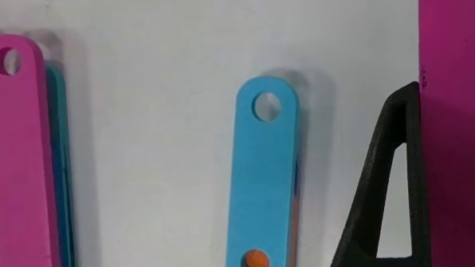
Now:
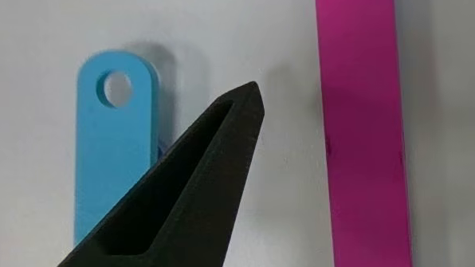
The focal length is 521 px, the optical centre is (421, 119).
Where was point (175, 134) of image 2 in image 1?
[305, 144]
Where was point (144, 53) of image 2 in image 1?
[282, 78]
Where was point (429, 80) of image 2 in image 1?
out of view
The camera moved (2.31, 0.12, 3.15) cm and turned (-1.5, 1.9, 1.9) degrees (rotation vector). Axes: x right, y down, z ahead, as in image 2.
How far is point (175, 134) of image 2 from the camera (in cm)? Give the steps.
In image 1: (305, 144)
Lens distortion: small
Corrected for the turn = (305, 144) rotated by (1.5, -1.9, -1.9) degrees = (288, 135)
Disparity in x = 288 - 175 = 113 px
Pixels from centre = 288 - 421 = -133 px
Depth = (focal length × move right - pixels from centre × move ahead) / disparity = (521 × 2.31 - (-133) × 3.15) / 113 = (1203.51 - (-418.95)) / 113 = 1622.46 / 113 = 14.4 cm
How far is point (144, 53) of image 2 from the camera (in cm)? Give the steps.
In image 1: (282, 78)
Lens distortion: small
Corrected for the turn = (282, 78) rotated by (1.5, -1.9, -1.9) degrees = (261, 69)
Disparity in x = 261 - 144 = 117 px
Pixels from centre = 261 - 421 = -160 px
Depth = (focal length × move right - pixels from centre × move ahead) / disparity = (521 × 2.31 - (-160) × 3.15) / 117 = (1203.51 - (-504)) / 117 = 1707.51 / 117 = 14.6 cm
